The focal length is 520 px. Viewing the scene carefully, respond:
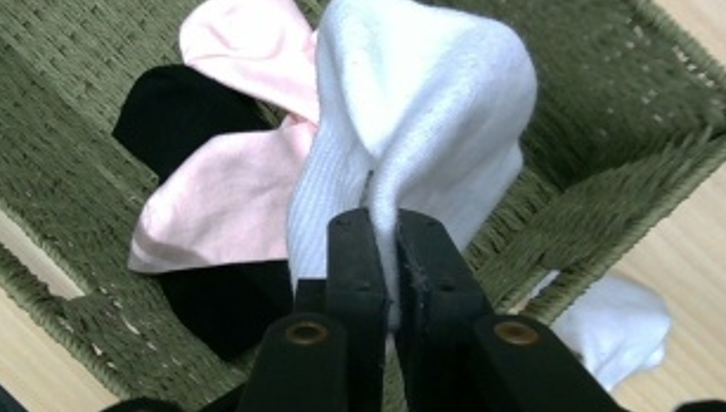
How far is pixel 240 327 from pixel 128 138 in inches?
5.25

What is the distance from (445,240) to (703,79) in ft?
0.55

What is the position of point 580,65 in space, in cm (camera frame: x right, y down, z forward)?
(10.7, -6.9, 26.0)

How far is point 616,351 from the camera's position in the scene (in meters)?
0.29

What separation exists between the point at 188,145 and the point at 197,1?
3.61 inches

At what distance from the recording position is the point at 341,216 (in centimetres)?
11.6

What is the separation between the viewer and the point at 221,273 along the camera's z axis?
1.007 feet

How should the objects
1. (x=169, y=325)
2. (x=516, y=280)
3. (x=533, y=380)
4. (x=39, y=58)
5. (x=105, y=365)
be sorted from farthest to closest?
(x=39, y=58)
(x=169, y=325)
(x=516, y=280)
(x=105, y=365)
(x=533, y=380)

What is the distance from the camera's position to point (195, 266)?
0.985 feet

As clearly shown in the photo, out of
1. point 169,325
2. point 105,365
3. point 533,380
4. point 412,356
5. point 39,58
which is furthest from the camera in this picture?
point 39,58

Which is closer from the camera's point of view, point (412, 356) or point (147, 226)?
point (412, 356)

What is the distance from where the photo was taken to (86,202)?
31.8 centimetres

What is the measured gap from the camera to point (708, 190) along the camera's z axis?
0.32 meters

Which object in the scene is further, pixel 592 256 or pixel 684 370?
pixel 684 370

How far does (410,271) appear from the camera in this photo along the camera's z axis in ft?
0.29

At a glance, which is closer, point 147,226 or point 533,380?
point 533,380

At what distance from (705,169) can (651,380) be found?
0.593ft

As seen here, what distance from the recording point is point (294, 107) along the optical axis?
0.29 meters

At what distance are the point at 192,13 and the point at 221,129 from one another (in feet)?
0.23

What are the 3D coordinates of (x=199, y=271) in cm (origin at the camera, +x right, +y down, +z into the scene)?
(-9.9, 3.9, 30.4)

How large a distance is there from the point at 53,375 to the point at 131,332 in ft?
0.43

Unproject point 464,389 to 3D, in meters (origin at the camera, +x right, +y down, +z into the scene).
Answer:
(0.015, 0.028, 0.079)

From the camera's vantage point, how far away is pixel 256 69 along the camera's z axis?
301 mm
